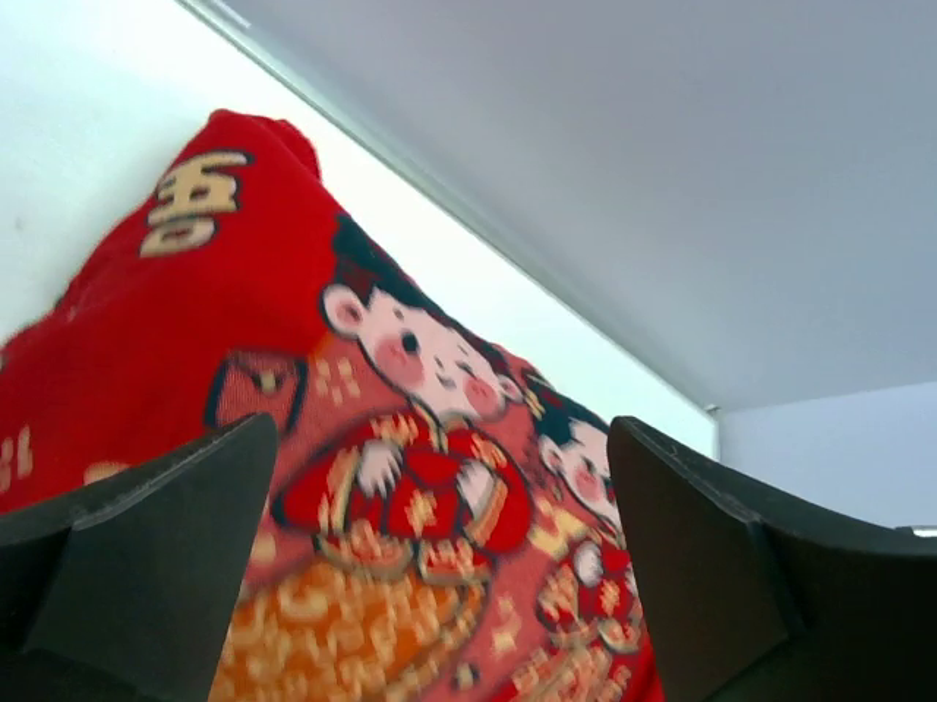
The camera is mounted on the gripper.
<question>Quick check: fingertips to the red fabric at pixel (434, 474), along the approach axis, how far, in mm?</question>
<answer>64 millimeters.</answer>
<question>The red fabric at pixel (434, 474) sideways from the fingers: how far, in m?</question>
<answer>Left: 0.011 meters.</answer>
